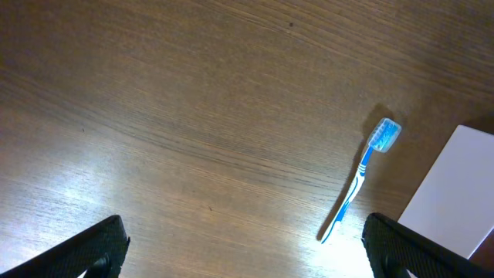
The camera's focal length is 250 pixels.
the blue toothbrush camera depth: 277 mm
lateral correction for the blue toothbrush: Right
